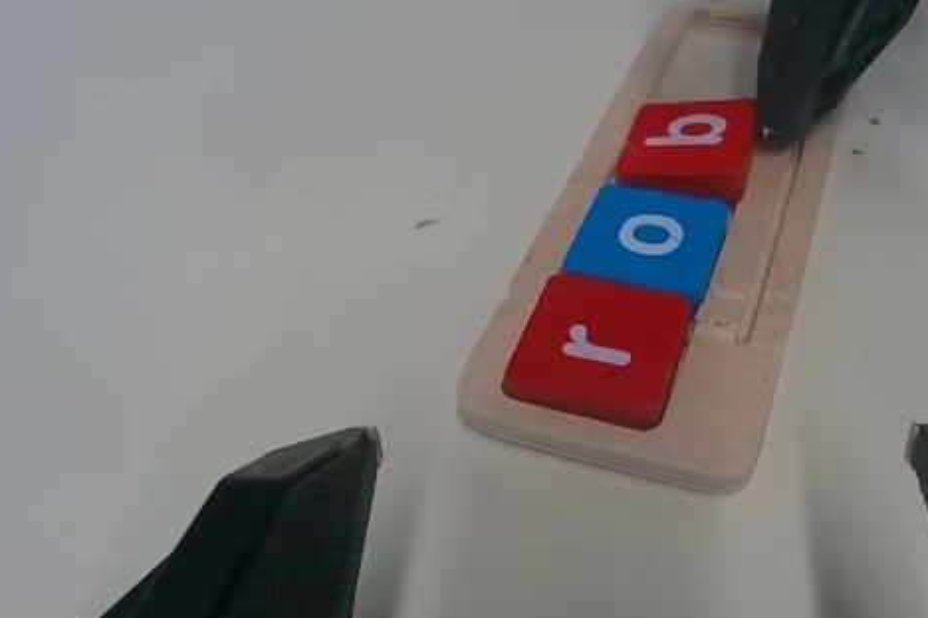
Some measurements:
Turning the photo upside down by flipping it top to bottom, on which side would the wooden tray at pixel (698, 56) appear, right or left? right
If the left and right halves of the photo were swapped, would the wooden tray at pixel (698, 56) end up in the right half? no
